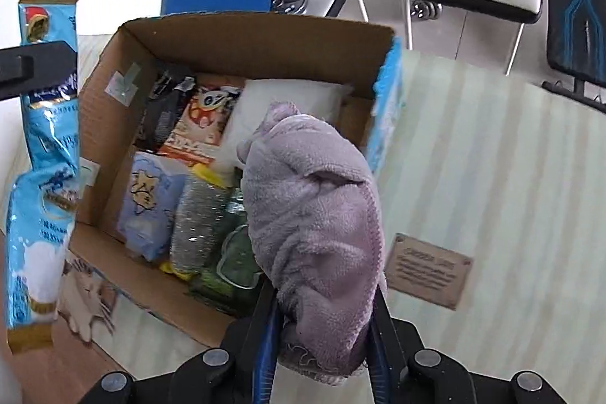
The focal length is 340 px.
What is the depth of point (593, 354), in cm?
23.2
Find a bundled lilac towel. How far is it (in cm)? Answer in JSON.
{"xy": [316, 228], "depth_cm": 9.6}
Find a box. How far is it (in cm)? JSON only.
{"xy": [244, 42], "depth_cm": 30.5}
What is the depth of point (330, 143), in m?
0.103
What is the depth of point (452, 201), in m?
0.305
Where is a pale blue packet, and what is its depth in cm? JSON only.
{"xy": [151, 206], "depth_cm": 31.9}
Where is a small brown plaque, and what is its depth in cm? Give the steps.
Location: (427, 269)
Endpoints: (417, 298), (435, 245)
Span in the image = √((435 - 417)² + (298 - 245)²) = 56 px
Real span ≈ 5.1 cm
Distance = focal length × real span / span in the image = 340 × 5.1 / 56 = 31.0 cm
